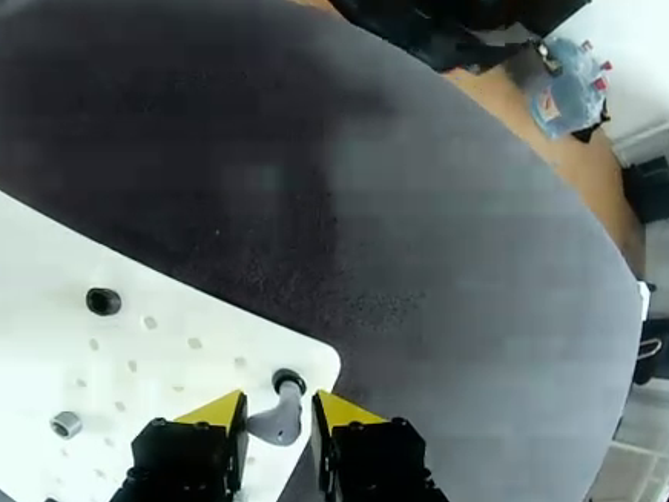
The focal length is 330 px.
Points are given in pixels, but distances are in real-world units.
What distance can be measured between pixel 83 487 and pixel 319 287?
0.498 ft

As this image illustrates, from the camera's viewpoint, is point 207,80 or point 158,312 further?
point 207,80

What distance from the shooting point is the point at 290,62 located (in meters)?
0.156

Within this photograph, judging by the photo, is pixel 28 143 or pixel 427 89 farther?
pixel 427 89

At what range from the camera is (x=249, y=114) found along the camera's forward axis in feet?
0.471

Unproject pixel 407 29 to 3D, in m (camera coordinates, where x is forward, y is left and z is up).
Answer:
(0.605, -0.183, 0.505)

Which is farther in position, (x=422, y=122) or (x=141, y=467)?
(x=422, y=122)

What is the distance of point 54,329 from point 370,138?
175 millimetres

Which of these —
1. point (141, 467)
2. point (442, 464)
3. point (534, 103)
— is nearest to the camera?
point (141, 467)

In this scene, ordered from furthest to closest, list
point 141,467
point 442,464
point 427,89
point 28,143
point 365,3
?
point 365,3, point 427,89, point 442,464, point 28,143, point 141,467

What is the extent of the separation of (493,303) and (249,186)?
14.4cm

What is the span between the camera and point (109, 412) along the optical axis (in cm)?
9.9

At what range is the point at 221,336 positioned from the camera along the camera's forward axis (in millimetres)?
119

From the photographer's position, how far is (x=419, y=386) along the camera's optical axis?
0.149 metres

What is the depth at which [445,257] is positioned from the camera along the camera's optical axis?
0.163 metres

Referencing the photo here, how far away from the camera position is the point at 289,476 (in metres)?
0.122

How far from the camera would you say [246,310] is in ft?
0.426

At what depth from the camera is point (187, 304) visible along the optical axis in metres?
0.117

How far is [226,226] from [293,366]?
65mm

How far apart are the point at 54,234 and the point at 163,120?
0.241 feet

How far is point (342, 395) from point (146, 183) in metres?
0.130

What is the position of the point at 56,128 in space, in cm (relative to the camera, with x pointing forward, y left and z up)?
(11.3, 13.9, 6.9)

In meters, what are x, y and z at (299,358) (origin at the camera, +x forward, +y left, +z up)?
(0.127, 0.013, -0.044)
